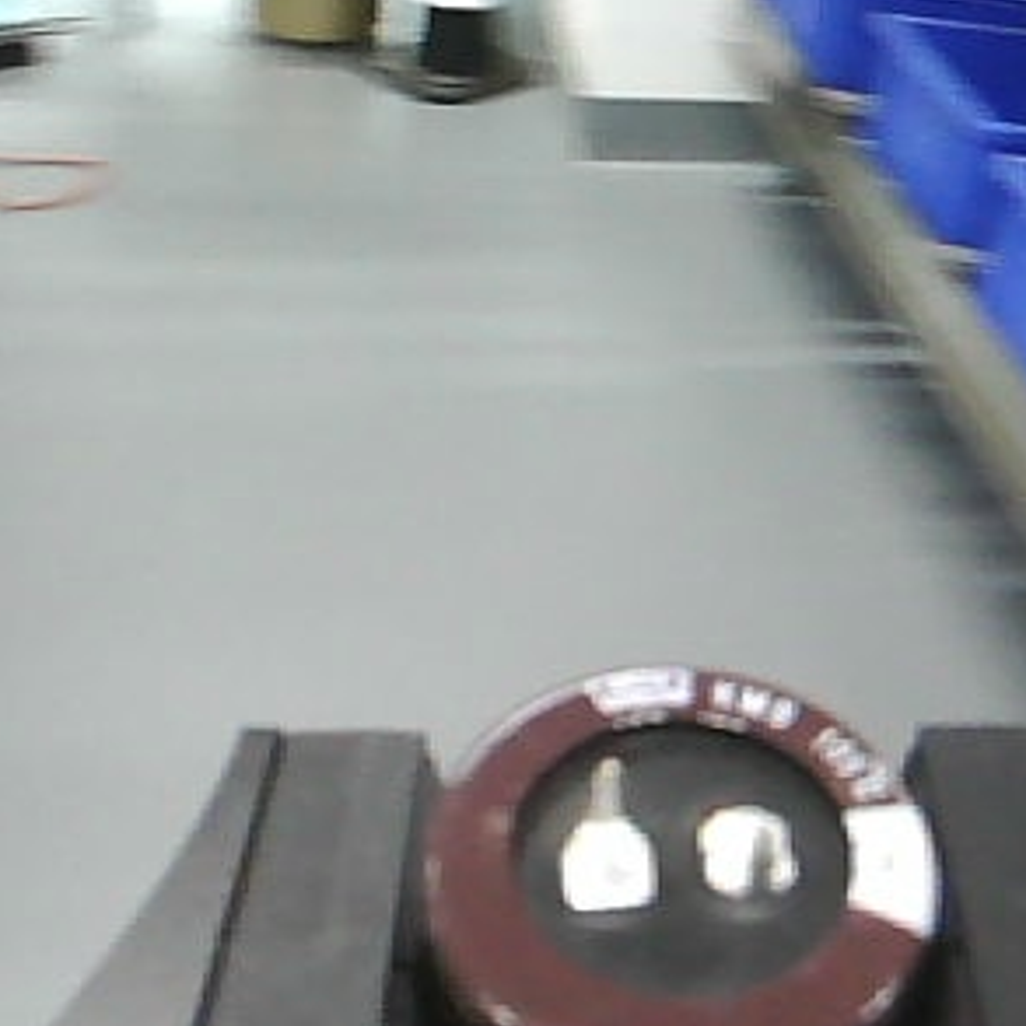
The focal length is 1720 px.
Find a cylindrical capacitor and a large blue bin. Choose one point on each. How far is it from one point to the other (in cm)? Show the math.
Cylindrical capacitor: at (681, 877), depth ~ 11.0 cm
Large blue bin: at (943, 75), depth ~ 193.5 cm
Gap in the image plane ~ 48.7 cm
Depth gap = 193.5 - 11.0 = 182.5 cm
Total distance = sqrt(gap in the image plane**2 + depth gap**2) = sqrt(48.7**2 + 182.5**2) = 188.9 cm
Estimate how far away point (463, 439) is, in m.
2.061
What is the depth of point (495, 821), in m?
0.112
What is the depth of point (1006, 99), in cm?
213.3
